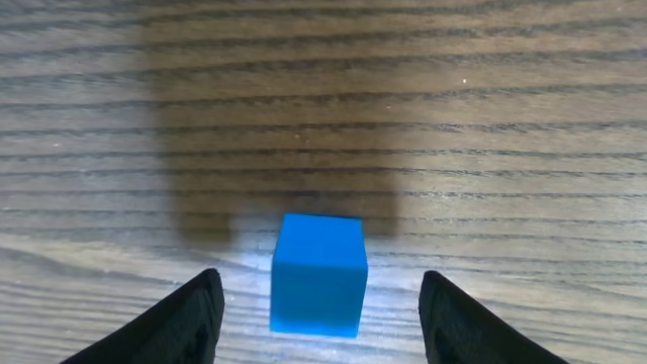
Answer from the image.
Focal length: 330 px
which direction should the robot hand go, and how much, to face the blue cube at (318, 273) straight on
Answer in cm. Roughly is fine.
0 cm to the left; 1 cm up
